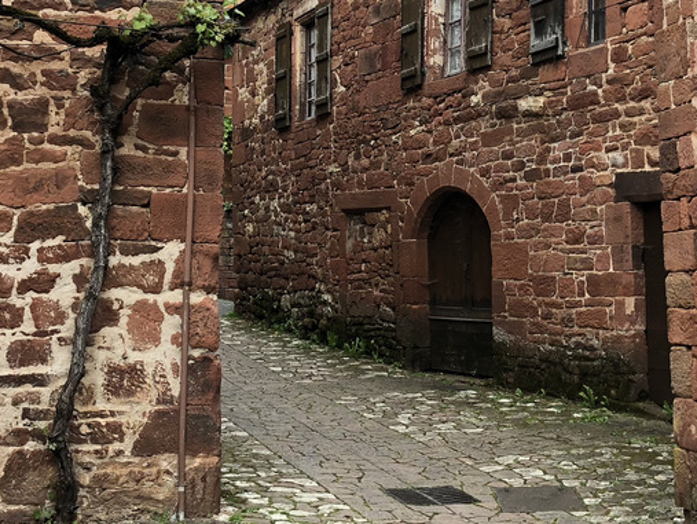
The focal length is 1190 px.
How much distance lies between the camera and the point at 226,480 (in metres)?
7.36

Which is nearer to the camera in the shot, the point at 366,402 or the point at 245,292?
the point at 366,402

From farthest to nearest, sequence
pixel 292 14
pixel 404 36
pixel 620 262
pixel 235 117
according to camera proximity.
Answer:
pixel 235 117 → pixel 292 14 → pixel 404 36 → pixel 620 262

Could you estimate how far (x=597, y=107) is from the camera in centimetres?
1066

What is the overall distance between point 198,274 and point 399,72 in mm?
7932

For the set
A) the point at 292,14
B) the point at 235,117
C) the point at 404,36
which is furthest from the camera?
the point at 235,117

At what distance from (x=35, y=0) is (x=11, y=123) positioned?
2.15 feet

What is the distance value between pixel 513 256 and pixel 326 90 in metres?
4.80

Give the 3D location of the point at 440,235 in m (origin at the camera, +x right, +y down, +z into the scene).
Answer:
(1.02, -0.30, 13.45)

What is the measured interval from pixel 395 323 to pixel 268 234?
4.45m

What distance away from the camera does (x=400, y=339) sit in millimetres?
13736

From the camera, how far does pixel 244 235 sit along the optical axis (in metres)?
19.0

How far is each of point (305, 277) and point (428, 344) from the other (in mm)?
3414

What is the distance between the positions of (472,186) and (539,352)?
1916mm

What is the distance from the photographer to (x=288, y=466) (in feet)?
26.1

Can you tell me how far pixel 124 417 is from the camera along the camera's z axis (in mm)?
6241

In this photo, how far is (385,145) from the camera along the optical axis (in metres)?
14.1

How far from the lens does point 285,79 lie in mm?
17076

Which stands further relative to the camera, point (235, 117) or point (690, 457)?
point (235, 117)

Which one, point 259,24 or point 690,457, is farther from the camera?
point 259,24

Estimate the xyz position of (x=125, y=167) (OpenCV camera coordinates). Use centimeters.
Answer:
(-117, -50, 622)

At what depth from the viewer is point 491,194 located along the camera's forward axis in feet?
39.9

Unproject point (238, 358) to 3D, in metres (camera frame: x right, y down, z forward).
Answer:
(-1.29, 1.11, 14.03)
